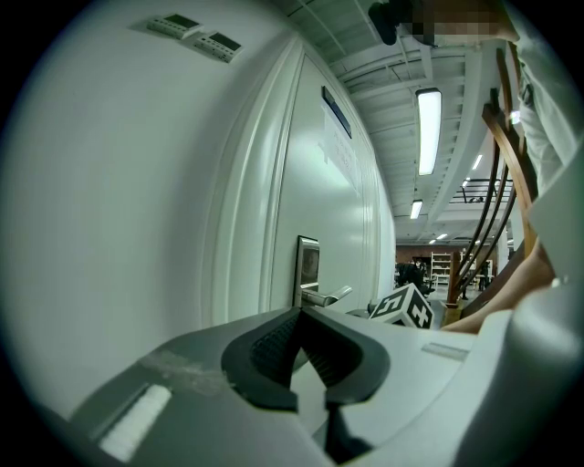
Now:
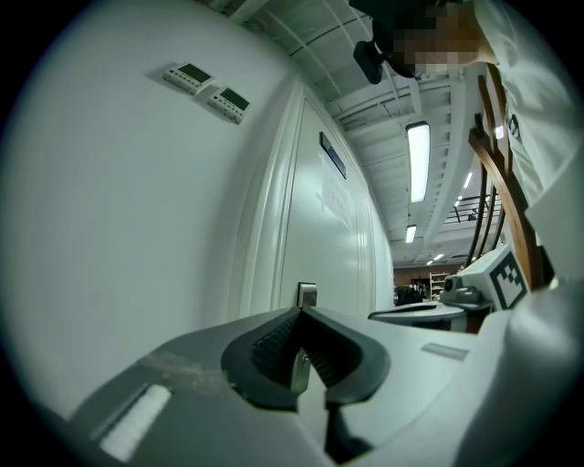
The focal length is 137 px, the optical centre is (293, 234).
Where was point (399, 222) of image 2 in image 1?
[404, 196]
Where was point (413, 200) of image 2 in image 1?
[421, 172]
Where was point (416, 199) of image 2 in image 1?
[424, 171]
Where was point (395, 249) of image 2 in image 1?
[399, 225]
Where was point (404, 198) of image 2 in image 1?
[411, 171]
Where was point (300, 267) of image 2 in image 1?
[300, 219]
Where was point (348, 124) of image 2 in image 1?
[353, 87]
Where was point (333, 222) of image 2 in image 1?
[337, 178]
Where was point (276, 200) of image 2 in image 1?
[270, 136]
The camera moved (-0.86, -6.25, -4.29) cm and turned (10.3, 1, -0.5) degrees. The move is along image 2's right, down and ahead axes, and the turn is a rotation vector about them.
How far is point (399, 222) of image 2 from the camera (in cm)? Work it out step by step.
In image 1: (404, 196)
Lens distortion: too large to triangulate
Depth ~ 236.2 cm
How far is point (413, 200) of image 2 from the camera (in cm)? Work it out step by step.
In image 1: (421, 172)
Lens distortion: too large to triangulate
Depth ~ 152.3 cm
